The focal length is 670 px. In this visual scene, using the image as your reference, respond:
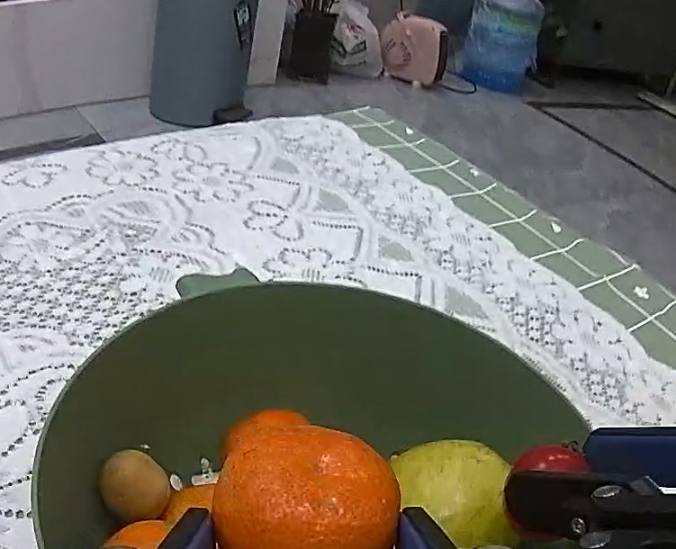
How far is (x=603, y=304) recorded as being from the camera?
48.2cm

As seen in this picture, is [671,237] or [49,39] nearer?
[49,39]

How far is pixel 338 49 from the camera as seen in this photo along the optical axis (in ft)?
6.953

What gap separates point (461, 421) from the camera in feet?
0.916

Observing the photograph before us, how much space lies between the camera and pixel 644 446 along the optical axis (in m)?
0.176

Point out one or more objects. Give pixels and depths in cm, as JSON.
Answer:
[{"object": "brown kiwi", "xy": [134, 484], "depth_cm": 21.9}, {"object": "orange mandarin", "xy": [307, 516], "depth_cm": 13.1}]

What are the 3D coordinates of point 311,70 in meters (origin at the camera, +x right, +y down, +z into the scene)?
(-0.078, -0.650, 2.070)

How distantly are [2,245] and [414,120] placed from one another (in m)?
1.696

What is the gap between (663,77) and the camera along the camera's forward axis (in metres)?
3.231

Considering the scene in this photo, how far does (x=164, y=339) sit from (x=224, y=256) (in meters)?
0.191

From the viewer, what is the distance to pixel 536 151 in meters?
1.991

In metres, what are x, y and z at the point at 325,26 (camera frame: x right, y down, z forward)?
(-0.034, -0.782, 2.012)

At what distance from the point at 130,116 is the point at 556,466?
1.648 metres

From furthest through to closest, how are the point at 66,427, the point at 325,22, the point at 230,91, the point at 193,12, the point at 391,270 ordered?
the point at 325,22 > the point at 230,91 > the point at 193,12 > the point at 391,270 > the point at 66,427

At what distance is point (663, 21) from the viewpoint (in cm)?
295.5

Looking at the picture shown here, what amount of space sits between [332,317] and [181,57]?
4.755 ft

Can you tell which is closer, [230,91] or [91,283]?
[91,283]

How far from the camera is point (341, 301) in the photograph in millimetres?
283
